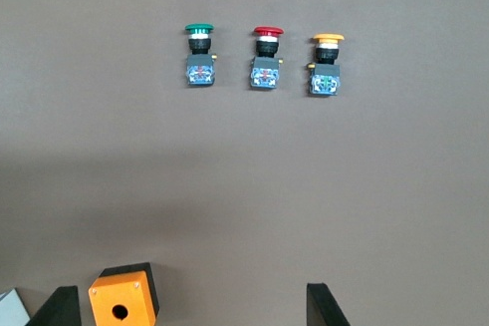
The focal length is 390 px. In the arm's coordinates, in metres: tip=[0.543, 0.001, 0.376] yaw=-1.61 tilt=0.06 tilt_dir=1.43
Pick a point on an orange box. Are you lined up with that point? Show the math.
Orange box: pixel (123, 301)
Going straight down, the gripper lands at: (225, 163)
Offset right in the image ≈ -0.133 m
Offset up in the image ≈ -0.173 m
Image right, in the arm's axes = (cos(yaw), sin(yaw)) = (cos(-1.61), sin(-1.61)) = (-0.039, -0.999)
Image up, in the arm's axes = (-sin(yaw), cos(yaw)) = (0.999, -0.039)
Move = offset right * image right + offset up * image up = -0.133 * (-0.039, -0.999) + (-0.173) * (0.999, -0.039) = (-0.168, 0.140) m
Goal = tip + move = (0.543, 0.001) + (-0.168, 0.140) = (0.375, 0.141) m
Length of the move = sqrt((-0.168)^2 + 0.140^2) = 0.219 m
Lined up (within 0.02 m)? 0.219 >= 0.02, so no
